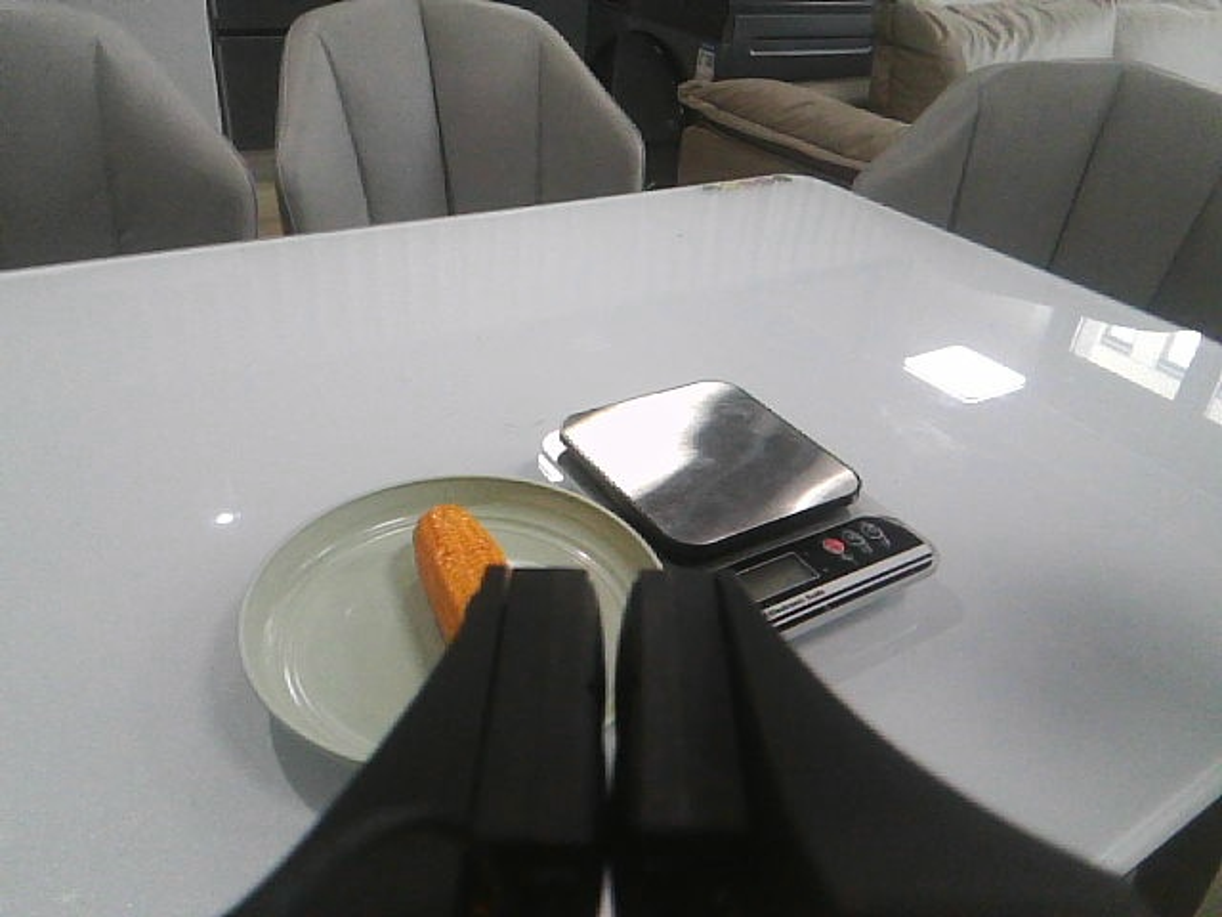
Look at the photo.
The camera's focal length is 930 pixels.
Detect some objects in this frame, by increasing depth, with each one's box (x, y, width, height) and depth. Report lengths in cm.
1. light green plate: [239, 478, 422, 282]; 44.0 cm
2. digital kitchen scale: [544, 380, 394, 249]; 52.8 cm
3. gray upholstered chair: [0, 2, 256, 265]; 101.6 cm
4. gray upholstered chair: [853, 61, 369, 277]; 114.8 cm
5. gray upholstered chair: [277, 0, 366, 233]; 120.2 cm
6. brown cushion: [680, 78, 225, 92]; 182.6 cm

